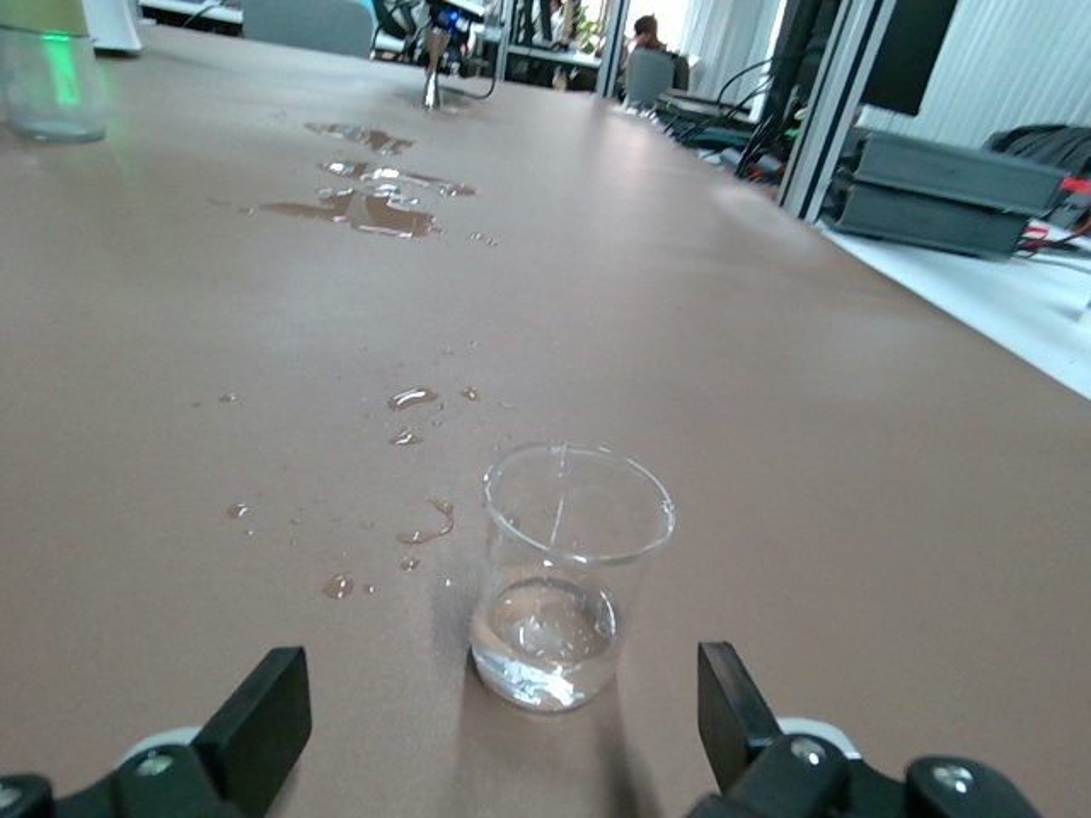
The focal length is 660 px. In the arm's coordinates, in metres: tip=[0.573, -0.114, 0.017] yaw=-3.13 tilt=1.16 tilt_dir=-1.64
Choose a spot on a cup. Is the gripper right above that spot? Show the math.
Cup: pixel (503, 691)
Going straight down, the gripper lands at: (489, 730)
Offset right in the picture ≈ 0.003 m
Offset up in the picture ≈ 0.011 m
Picture right, in the arm's axes = (cos(yaw), sin(yaw)) = (cos(-3.13), sin(-3.13)) = (-1.000, -0.012)
Picture up, in the arm's axes = (-sin(yaw), cos(yaw)) = (0.012, -1.000)
Move = offset right * picture right + offset up * picture up = 0.003 * (-1.000, -0.012) + 0.011 * (0.012, -1.000) = (-0.003, -0.011) m
Goal = tip + move = (0.573, -0.114) + (-0.003, -0.011) = (0.570, -0.125) m
Length of the move = sqrt((-0.003)^2 + (-0.011)^2) = 0.011 m
Lined up (within 0.02 m)? 0.011 < 0.02, so yes
